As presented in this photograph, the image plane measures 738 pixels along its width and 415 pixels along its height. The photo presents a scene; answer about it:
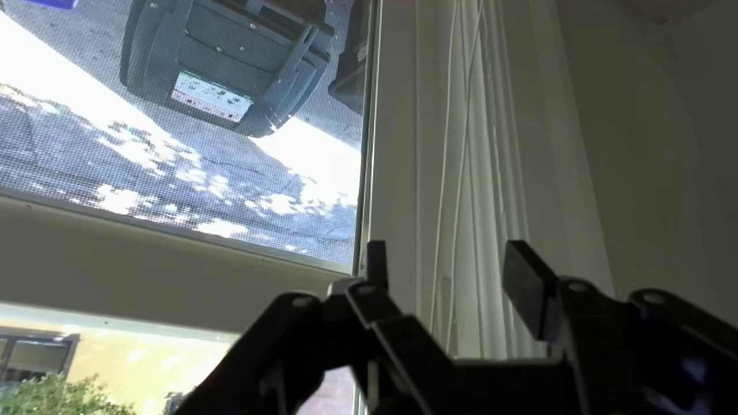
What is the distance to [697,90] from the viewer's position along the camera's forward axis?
0.601 metres

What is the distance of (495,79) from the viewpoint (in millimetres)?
321

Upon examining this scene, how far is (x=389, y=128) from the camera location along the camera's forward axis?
1.016 feet

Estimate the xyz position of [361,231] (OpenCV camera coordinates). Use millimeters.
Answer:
(-7, 14, 282)

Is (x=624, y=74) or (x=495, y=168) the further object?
(x=624, y=74)

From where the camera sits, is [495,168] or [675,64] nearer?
[495,168]

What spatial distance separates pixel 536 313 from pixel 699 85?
65.7 centimetres

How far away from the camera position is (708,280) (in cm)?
44.6

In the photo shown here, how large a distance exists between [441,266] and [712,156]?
505 mm

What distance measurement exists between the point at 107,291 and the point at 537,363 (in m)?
0.175

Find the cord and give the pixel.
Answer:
(438, 233)

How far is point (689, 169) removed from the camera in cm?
52.5

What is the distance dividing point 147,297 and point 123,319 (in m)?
0.013

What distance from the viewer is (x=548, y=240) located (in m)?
0.279

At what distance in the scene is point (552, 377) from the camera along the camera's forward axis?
0.300 ft

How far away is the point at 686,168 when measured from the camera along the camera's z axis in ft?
1.712

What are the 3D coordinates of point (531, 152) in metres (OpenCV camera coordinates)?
(0.115, -0.042, 0.305)

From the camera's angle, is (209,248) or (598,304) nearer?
(598,304)
